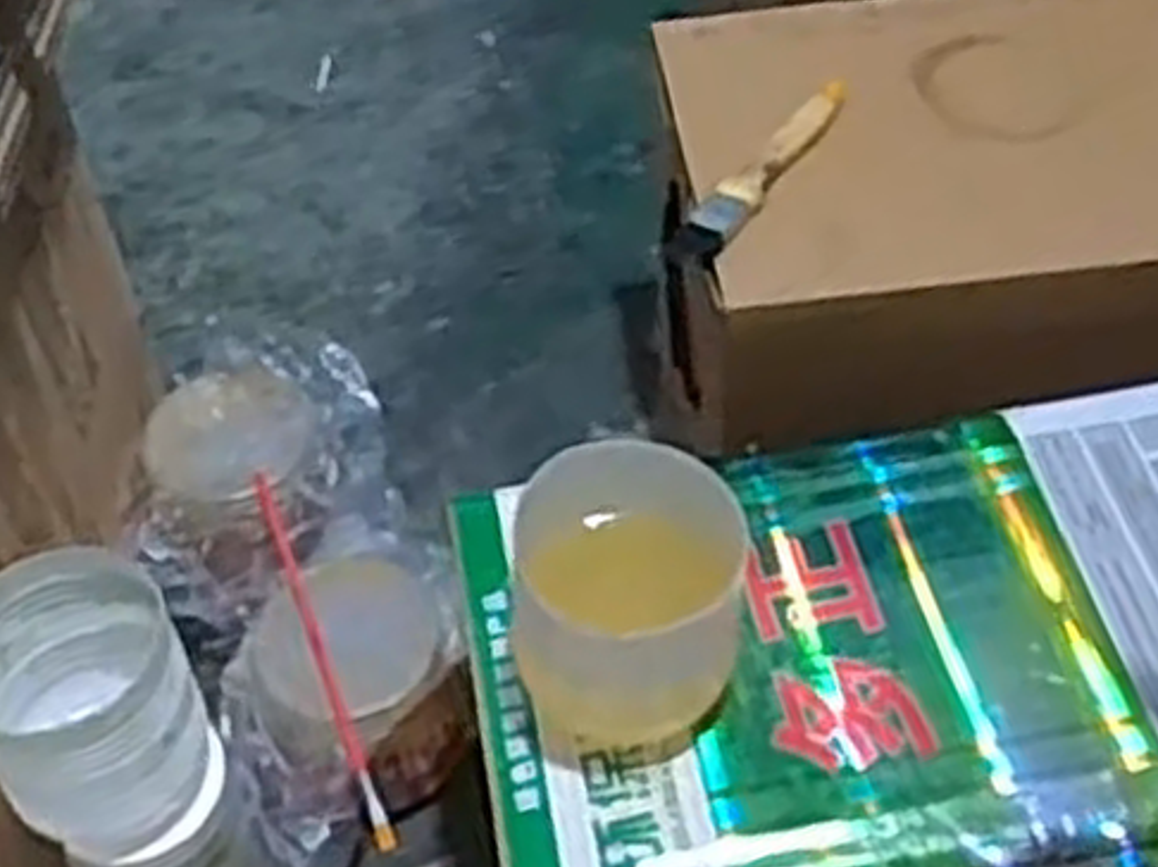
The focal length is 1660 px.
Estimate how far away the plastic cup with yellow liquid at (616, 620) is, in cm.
63.8
